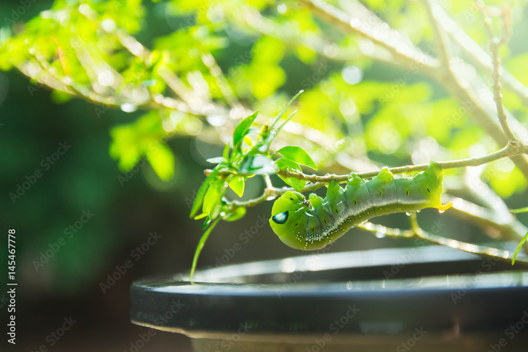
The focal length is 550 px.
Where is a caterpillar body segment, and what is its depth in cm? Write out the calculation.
Location: (351, 207)
Edges: (272, 227), (442, 181)
Apparent size = sqrt((442 - 272)**2 + (227 - 181)**2) = 176 px
Actual size ~ 6.7 cm
Distance = focal length * actual size / apparent size = 550 * 6.7 / 176 = 20.9 cm
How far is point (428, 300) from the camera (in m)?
0.181
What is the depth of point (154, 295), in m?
0.208
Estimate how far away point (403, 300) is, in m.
0.182
